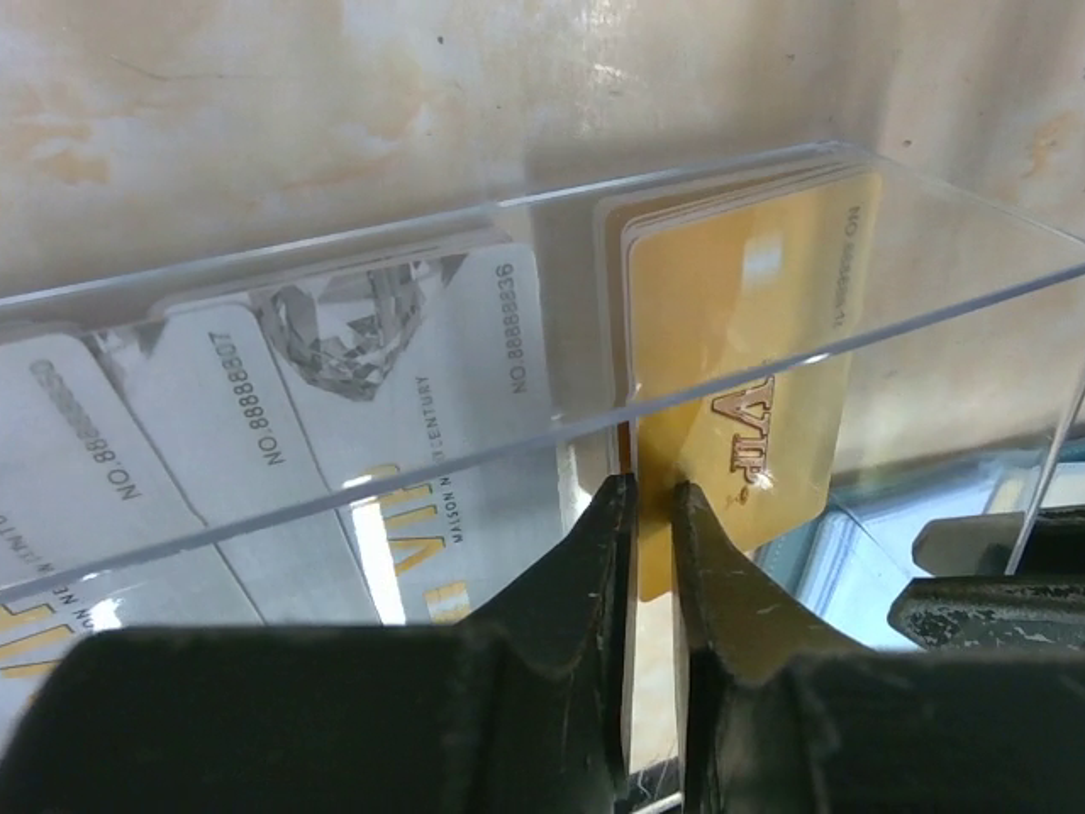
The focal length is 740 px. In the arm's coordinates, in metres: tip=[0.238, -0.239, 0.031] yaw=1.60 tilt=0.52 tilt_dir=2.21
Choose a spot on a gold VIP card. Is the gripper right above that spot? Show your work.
Gold VIP card: pixel (746, 267)
Going straight down, the gripper lands at: (651, 502)
Gap right in the image: about 0.018 m
Gap up in the image: about 0.047 m
Image right, in the arm's axes = (cos(yaw), sin(yaw)) = (cos(1.60), sin(1.60)) = (-0.029, 1.000)
Image up, in the arm's axes = (-sin(yaw), cos(yaw)) = (-1.000, -0.029)
Move = gap right * image right + gap up * image up = 0.018 * (-0.029, 1.000) + 0.047 * (-1.000, -0.029) = (-0.048, 0.017) m
New position = tip + move = (0.238, -0.239) + (-0.048, 0.017) = (0.190, -0.222) m
Length of the move = sqrt((-0.048)^2 + 0.017^2) = 0.051 m
Lined up (within 0.02 m)? 0.051 >= 0.02, so no
